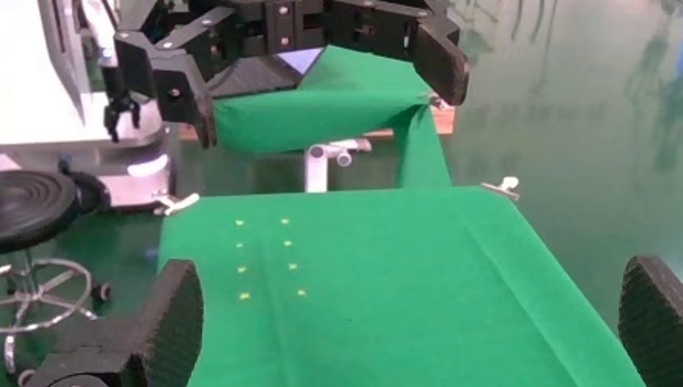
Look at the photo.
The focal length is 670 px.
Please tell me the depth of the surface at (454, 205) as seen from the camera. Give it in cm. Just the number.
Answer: 110
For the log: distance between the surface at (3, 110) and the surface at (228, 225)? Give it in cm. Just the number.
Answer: 141
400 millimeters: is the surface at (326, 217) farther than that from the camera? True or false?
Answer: true
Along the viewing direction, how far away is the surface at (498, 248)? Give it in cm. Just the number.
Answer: 99
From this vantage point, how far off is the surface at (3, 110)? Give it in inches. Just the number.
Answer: 84
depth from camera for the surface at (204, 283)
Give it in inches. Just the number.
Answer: 37
